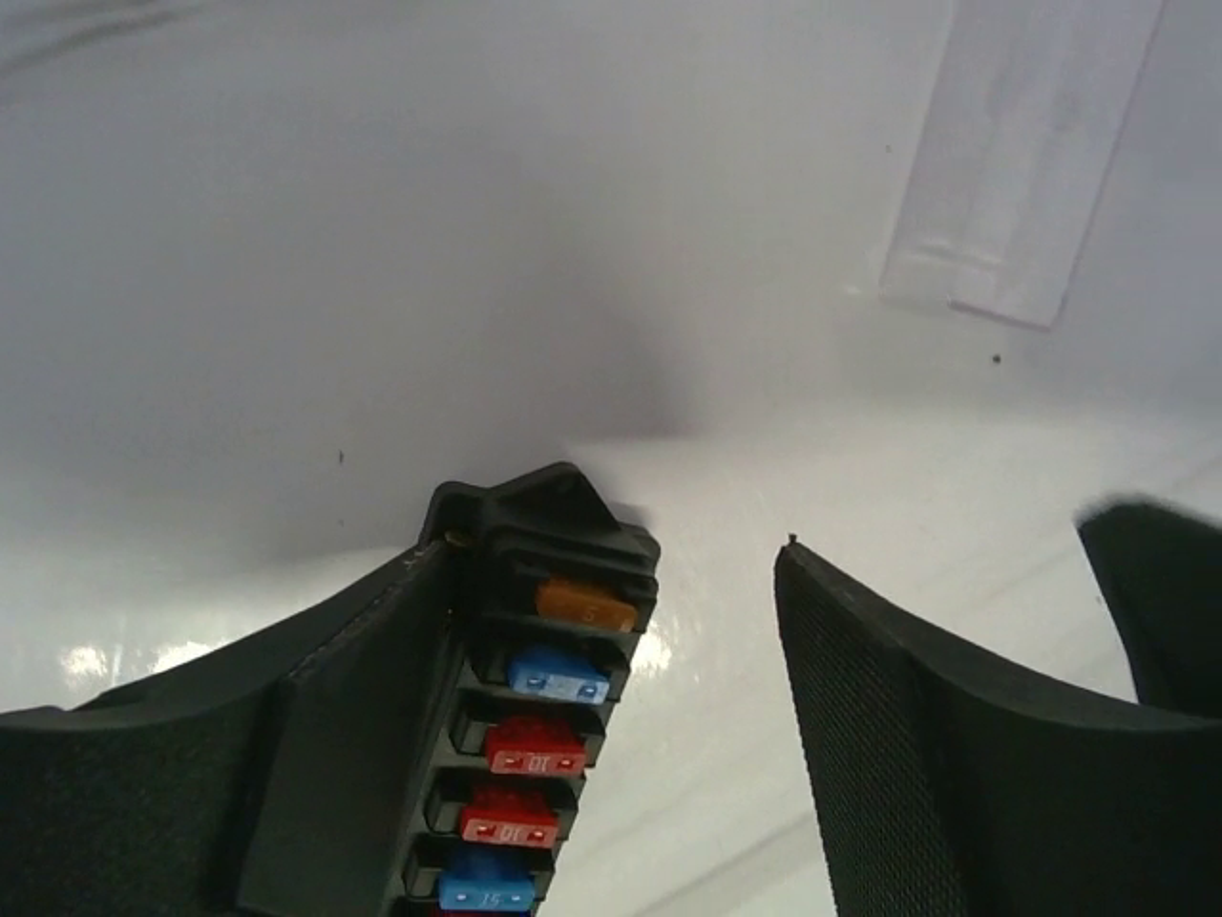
open gripper how much for the red fuse at <537, 746>?
a. 0.046 m b. 0.022 m c. 0.011 m
Answer: c. 0.011 m
How far are the small blue fuse at <541, 669> and the small orange fuse at <562, 600> from each other?
Answer: 0.014 m
